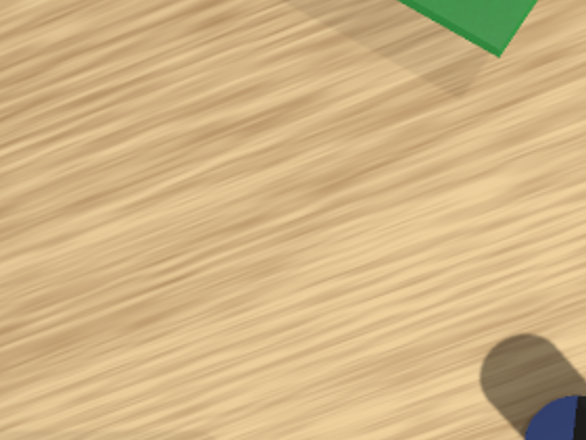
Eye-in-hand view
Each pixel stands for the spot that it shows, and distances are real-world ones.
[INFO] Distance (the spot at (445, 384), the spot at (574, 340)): 27 millimeters
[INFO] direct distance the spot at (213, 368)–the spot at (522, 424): 66 millimeters
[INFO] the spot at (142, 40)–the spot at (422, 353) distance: 85 millimeters
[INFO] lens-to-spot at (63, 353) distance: 195 millimeters
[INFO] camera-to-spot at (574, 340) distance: 209 millimeters
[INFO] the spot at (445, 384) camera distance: 209 millimeters
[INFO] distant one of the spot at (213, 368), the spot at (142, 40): the spot at (213, 368)
